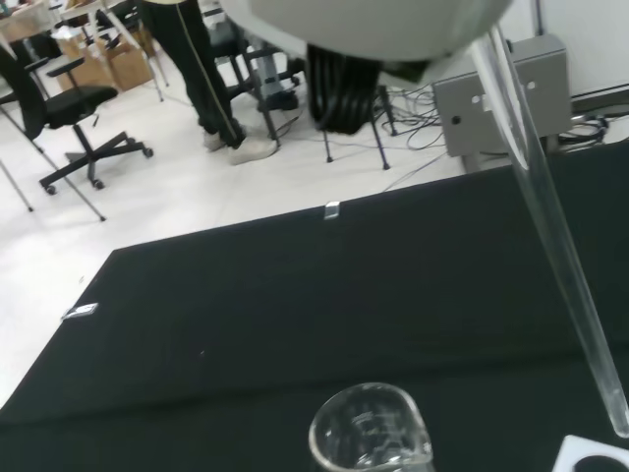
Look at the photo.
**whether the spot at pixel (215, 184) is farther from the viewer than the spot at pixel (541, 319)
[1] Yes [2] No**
[1]

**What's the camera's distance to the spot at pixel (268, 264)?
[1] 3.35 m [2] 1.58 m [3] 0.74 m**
[3]

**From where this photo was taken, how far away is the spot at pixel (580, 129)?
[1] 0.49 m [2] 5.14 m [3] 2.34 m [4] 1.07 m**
[3]

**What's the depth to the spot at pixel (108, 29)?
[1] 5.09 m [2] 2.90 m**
[1]

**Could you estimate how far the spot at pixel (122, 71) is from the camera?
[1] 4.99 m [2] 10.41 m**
[1]

